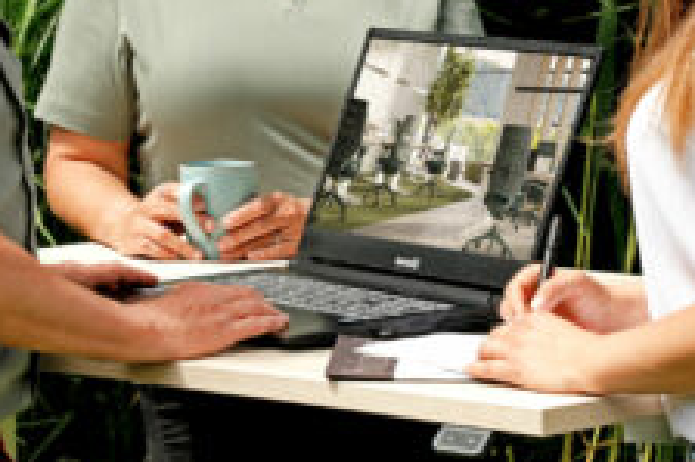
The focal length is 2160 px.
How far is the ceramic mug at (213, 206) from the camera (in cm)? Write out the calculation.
Opposite edges: (217, 158), (217, 259)
Physical size ≈ 12.5 cm
Apparent size = 259 − 158 = 101 px
Distance from the camera = focal length × physical size / apparent size = 2160 × 12.5 / 101 = 267.3 cm
